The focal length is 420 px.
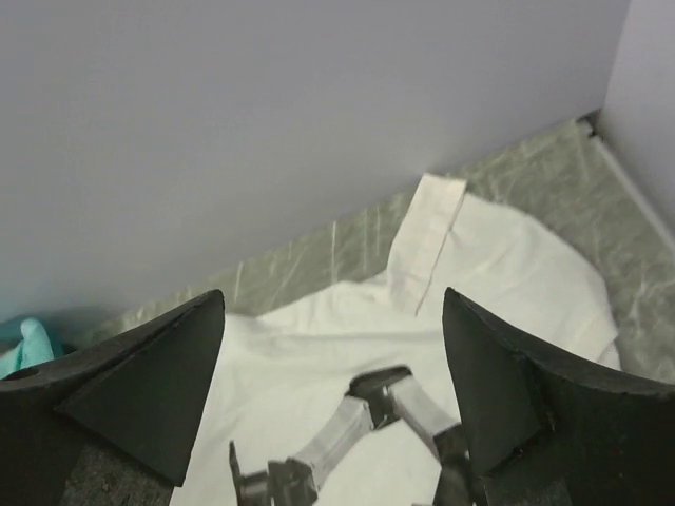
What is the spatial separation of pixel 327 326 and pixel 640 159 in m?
0.409

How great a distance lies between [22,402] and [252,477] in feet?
1.580

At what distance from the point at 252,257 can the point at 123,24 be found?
0.347 m

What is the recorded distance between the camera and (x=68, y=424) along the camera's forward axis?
67 millimetres

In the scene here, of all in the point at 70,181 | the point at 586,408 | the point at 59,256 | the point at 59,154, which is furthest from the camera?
the point at 59,256

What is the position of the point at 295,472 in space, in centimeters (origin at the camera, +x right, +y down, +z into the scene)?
(-5.5, 24.6, 45.7)

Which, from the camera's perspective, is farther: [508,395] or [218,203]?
[218,203]

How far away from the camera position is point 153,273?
0.580 metres

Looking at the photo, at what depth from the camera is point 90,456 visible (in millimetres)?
73

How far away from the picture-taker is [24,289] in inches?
21.43

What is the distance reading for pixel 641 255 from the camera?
0.418m

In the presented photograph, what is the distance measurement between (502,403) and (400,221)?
1.471 ft

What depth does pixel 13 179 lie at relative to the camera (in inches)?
15.27

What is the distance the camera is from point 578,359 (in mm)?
86

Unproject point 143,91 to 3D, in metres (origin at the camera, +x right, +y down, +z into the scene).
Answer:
(-0.168, -0.133, 0.342)

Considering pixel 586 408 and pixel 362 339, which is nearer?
pixel 586 408

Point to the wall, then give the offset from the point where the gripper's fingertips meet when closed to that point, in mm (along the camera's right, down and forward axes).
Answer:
[264,127], offset (-74, -140, 256)

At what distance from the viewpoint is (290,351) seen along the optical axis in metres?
0.515
